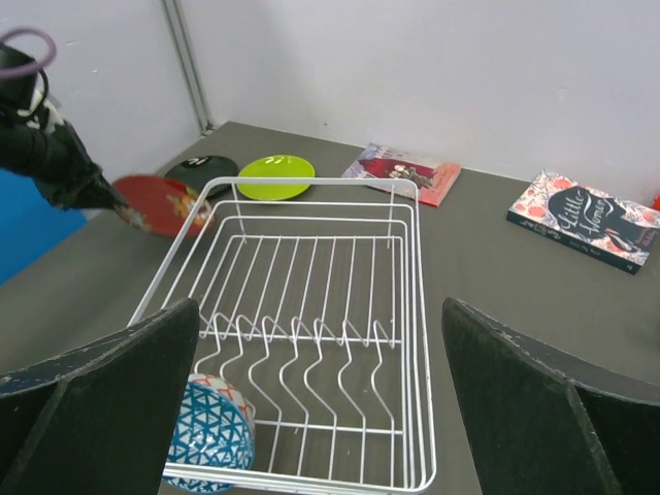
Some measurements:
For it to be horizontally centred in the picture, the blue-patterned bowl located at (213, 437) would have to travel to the right.
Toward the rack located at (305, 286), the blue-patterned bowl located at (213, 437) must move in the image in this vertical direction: up.
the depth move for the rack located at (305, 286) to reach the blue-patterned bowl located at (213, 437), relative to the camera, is closer
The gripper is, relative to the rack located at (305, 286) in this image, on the right.
